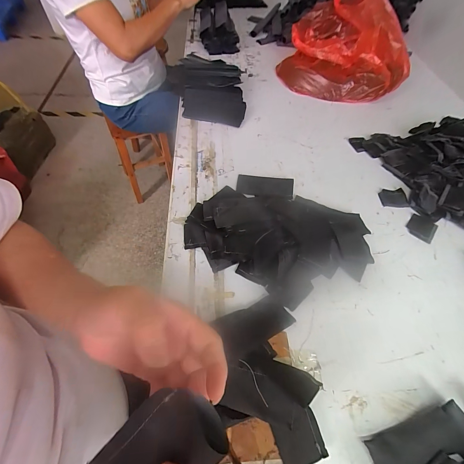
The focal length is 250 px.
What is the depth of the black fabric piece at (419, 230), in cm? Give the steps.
Opposite edges: (408, 220), (434, 234)
Physical size ≈ 5.7 cm
Size in pixels = √((434 − 408)² + (234 − 220)²) = 30 px
Depth = focal length × physical size ÷ size in pixels = 250 × 5.7 ÷ 30 = 47.5 cm
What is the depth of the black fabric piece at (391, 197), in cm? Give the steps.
Opposite edges: (379, 199), (407, 197)
Physical size ≈ 5.8 cm
Size in pixels = √((407 − 379)² + (199 − 197)²) = 28 px
Depth = focal length × physical size ÷ size in pixels = 250 × 5.8 ÷ 28 = 51.8 cm
